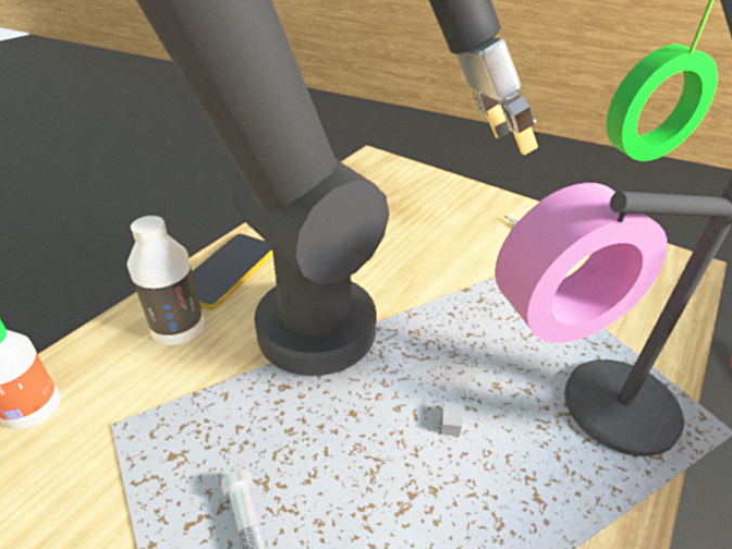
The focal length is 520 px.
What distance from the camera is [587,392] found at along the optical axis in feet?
1.697

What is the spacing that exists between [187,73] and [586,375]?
1.511 feet

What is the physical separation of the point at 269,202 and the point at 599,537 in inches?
15.34

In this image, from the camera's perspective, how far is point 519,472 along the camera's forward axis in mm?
465

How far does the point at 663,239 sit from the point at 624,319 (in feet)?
0.950

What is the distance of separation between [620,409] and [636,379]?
39 mm

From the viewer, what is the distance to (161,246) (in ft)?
1.705

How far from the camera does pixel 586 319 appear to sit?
1.313 feet

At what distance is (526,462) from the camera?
1.552 ft

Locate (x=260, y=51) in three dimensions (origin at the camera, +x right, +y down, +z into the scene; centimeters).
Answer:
(-6.8, -14.4, 33.9)

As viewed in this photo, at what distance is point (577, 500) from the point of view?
446mm

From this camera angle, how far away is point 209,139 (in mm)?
2786

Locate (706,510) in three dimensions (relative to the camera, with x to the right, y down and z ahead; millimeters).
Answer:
(841, 583, 1261)

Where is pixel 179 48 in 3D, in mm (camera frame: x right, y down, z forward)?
(-117, -142, 329)

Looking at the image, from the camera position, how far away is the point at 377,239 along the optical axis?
489 millimetres

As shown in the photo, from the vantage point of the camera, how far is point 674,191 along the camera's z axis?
2.471m

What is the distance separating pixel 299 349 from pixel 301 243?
0.144 m
